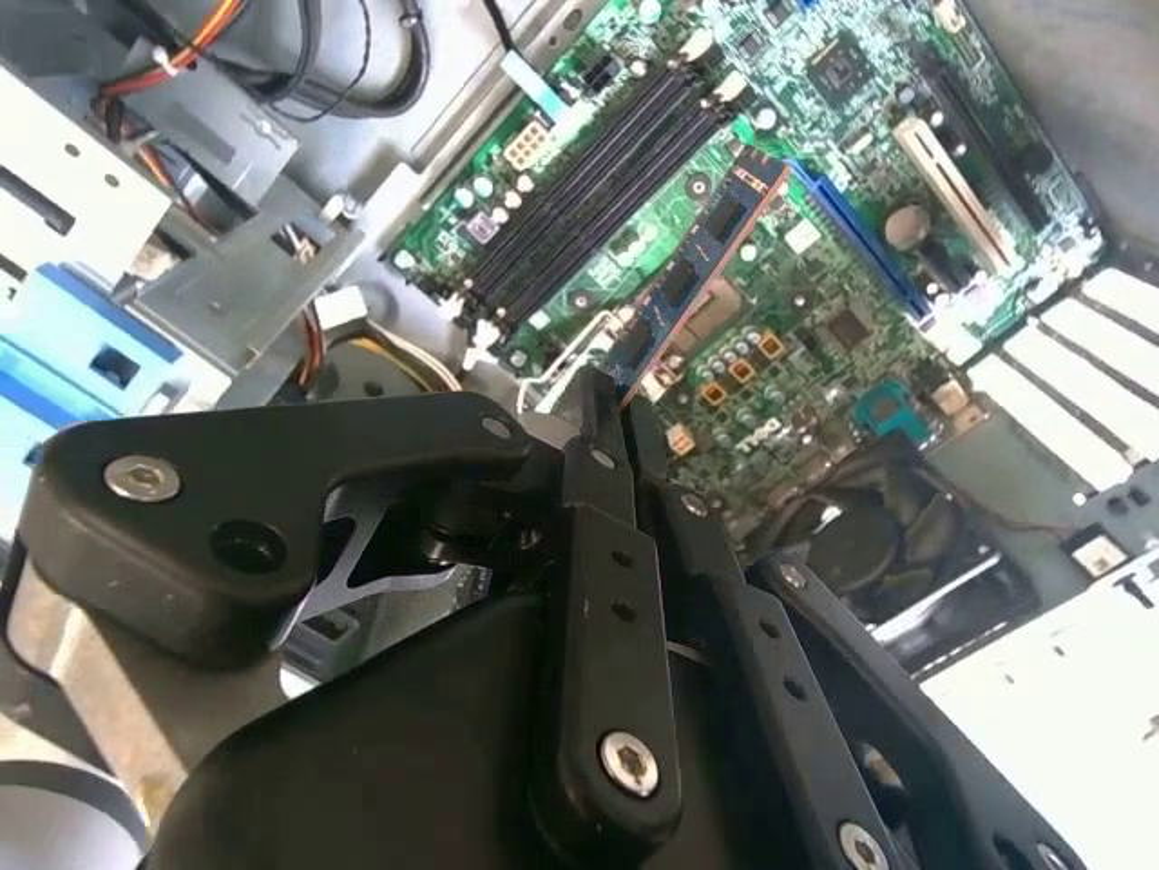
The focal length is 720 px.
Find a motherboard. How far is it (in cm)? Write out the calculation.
Position in the image: (924, 218)
Endpoints: (569, 49), (972, 412)
Apparent size = sqrt((972 - 569)**2 + (412 - 49)**2) = 542 px
True size ~ 24.9 cm
Distance from the camera = focal length * true size / apparent size = 720 * 24.9 / 542 = 33.1 cm
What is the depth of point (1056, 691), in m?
0.248
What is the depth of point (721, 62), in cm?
27.9
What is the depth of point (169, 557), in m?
0.064
